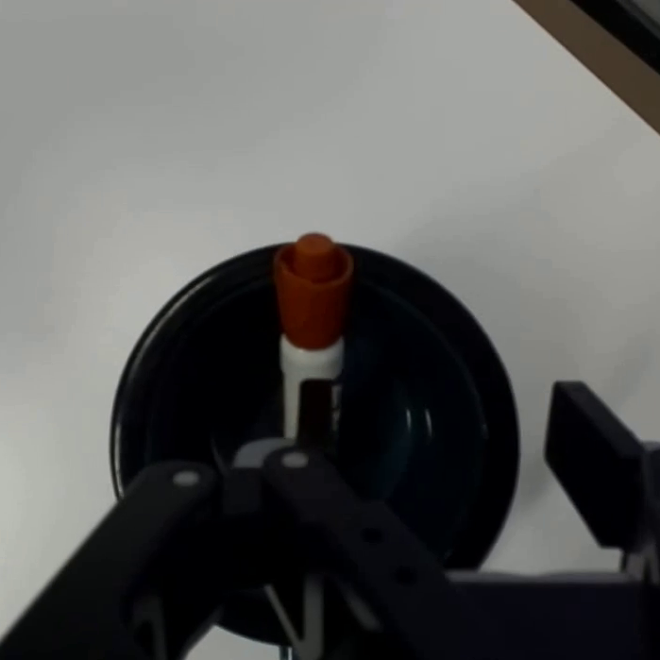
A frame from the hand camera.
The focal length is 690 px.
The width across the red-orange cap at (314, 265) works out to 1.7 cm.
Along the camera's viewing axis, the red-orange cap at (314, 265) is 16.1 cm out.
